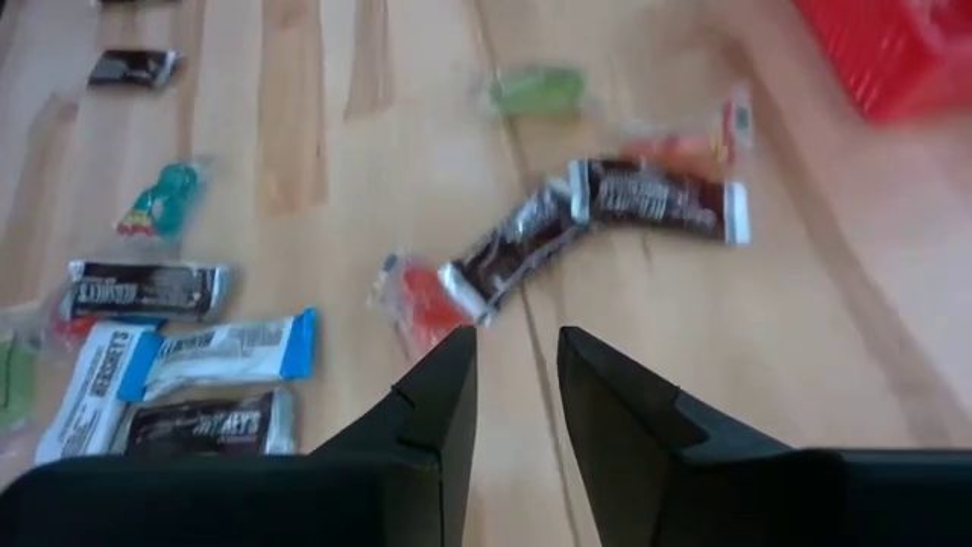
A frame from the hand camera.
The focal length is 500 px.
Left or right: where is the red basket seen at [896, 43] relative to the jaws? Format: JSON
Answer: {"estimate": "right"}
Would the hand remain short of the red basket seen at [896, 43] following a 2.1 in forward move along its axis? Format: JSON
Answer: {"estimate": true}
